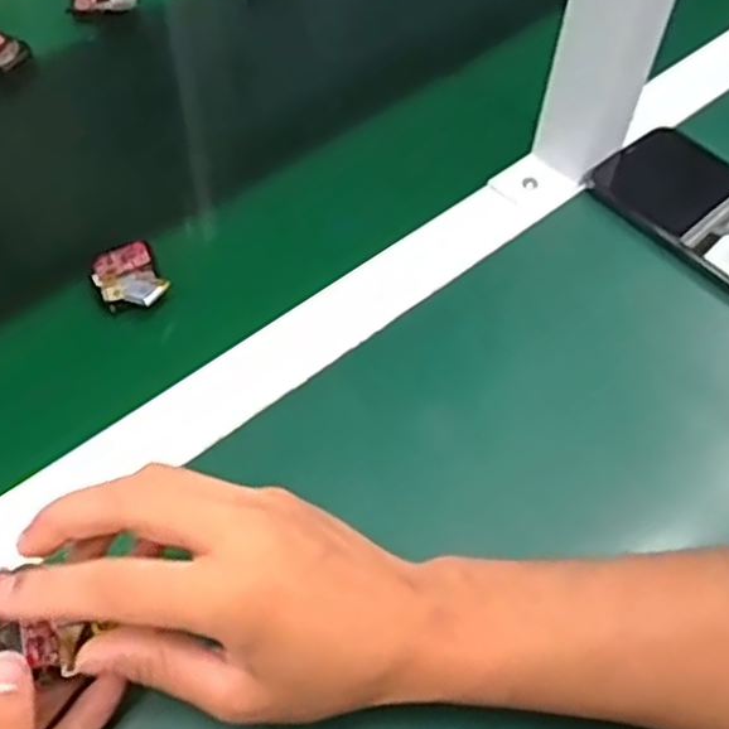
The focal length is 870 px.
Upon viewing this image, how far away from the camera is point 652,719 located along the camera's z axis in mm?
321

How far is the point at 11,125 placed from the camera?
0.84 m

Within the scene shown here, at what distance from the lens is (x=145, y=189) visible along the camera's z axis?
0.90 m

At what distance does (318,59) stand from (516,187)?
523mm

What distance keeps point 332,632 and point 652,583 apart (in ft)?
0.41

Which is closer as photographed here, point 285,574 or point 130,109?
point 285,574

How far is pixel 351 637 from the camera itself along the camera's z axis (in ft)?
0.98

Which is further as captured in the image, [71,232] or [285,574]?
[71,232]

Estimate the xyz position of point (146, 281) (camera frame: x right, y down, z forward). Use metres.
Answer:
(-0.119, -0.045, 0.468)

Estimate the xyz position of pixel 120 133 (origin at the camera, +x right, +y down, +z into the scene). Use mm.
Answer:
(-249, -235, 870)

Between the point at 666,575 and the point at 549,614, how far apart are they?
0.05 metres

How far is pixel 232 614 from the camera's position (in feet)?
0.92

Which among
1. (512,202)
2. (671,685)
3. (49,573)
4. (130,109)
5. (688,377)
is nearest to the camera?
(49,573)

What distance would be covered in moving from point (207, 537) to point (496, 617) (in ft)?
0.36

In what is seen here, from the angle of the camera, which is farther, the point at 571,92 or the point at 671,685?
the point at 571,92

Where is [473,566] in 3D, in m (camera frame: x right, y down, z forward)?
(0.041, 0.078, 0.333)

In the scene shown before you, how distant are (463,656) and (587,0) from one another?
340 millimetres

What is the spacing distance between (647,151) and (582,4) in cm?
10.3

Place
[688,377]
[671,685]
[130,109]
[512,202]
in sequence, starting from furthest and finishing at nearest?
1. [130,109]
2. [512,202]
3. [688,377]
4. [671,685]

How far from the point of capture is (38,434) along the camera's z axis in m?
0.47

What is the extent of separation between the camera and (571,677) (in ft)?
1.04

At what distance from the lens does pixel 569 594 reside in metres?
0.33

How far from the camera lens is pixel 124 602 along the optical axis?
271 mm
